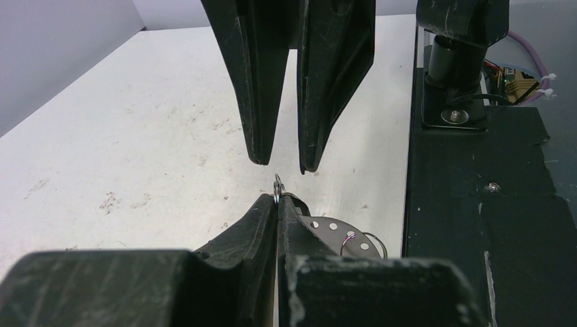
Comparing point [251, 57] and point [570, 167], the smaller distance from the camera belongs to point [251, 57].
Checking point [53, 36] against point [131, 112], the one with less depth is point [131, 112].
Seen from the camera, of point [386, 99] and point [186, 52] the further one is point [186, 52].
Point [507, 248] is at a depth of 24.8 cm.
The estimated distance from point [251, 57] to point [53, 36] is 74.3 cm.
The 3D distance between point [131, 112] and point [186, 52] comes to 21.3 cm.
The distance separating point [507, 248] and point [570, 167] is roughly 12.2 cm.
